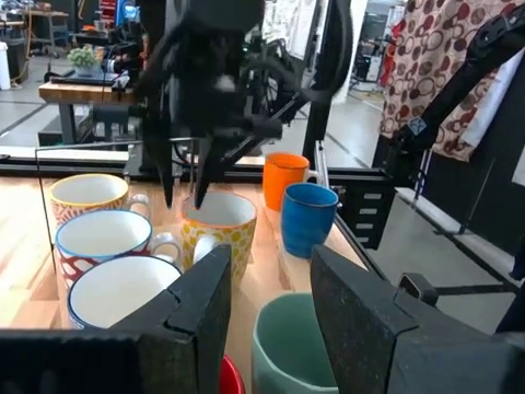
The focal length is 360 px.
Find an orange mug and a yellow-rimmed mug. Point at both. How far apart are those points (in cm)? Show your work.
Orange mug: at (287, 167), depth ≈ 66.7 cm
Yellow-rimmed mug: at (223, 209), depth ≈ 47.6 cm
Difference across the image ≈ 13.0 cm
Depth difference = 66.7 - 47.6 = 19.1 cm
Straight-line distance = √(difference across the image² + depth difference²) = √(13.0² + 19.1²) = 23.1 cm
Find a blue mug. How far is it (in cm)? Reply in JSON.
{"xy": [305, 223], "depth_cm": 54.9}
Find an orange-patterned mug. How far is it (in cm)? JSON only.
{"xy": [84, 193], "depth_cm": 40.3}
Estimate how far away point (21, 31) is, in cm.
550.4
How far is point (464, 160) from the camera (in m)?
2.469
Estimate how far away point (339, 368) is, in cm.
8.4
